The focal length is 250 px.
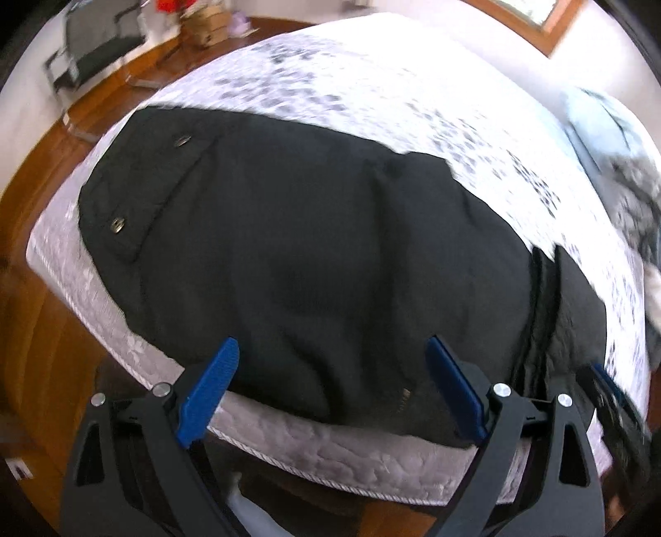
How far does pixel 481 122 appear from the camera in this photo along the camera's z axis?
439mm

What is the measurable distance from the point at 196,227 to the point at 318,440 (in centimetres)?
17.8

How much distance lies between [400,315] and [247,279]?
0.334ft

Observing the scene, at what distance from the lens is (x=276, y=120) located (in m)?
0.19

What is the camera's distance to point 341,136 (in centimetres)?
20.3

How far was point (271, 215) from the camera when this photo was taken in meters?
0.17

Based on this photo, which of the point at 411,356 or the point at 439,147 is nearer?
the point at 411,356

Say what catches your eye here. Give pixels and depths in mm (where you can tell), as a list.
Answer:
- black padded fabric pants [314,256]: 165 mm
- floor [37,331]

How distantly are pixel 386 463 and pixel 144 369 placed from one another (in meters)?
0.21

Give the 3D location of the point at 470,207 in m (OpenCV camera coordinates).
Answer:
(0.136, -0.063, 0.218)

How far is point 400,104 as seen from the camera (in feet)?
1.15

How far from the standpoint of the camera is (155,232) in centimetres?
15.2

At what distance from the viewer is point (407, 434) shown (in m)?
0.16

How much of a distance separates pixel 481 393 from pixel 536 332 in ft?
0.60

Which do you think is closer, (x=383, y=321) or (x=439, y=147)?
(x=383, y=321)

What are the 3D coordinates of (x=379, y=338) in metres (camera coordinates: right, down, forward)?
(0.030, 0.043, 0.158)

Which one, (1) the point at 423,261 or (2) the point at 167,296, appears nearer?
(2) the point at 167,296

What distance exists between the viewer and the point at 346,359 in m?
0.15
